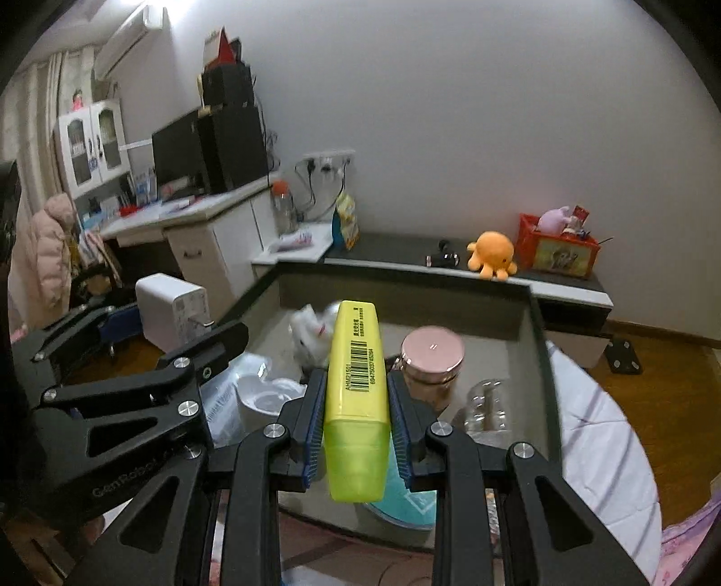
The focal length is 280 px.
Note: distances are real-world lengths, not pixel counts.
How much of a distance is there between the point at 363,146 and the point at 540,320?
1.083 m

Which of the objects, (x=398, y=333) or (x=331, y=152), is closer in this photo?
(x=398, y=333)

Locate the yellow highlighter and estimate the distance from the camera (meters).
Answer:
(358, 392), 0.102 meters

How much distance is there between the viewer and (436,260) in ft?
3.120

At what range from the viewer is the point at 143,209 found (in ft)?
4.362

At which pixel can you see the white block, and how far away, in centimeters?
[174, 311], 11.1 centimeters

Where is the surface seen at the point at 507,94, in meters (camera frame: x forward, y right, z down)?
(0.696, 0.582, -0.817)

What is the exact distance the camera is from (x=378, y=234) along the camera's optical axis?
1.231 m

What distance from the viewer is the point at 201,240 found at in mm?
881

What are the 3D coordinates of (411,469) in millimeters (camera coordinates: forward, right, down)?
(65, 15, 44)

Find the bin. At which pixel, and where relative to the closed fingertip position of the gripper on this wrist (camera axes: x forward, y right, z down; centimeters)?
(541, 356), offset (4.4, 13.9, -0.1)

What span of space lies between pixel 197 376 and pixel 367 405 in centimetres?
7.0

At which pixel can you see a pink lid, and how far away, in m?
(433, 356), 0.179 m

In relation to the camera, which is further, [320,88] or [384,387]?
[320,88]

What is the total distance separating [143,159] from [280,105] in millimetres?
1258

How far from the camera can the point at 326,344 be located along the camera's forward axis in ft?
0.740

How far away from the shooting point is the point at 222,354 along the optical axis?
113mm

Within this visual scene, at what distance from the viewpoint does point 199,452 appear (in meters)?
0.063

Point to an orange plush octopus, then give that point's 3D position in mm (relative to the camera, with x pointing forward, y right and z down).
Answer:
[491, 259], at (861, 470, -169)

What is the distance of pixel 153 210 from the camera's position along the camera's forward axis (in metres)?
1.151

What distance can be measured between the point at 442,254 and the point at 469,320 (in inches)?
30.72

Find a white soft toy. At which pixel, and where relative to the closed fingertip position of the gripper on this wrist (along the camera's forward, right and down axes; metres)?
(311,338), offset (0.094, -0.036, -0.012)

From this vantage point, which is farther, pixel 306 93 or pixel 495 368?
pixel 306 93
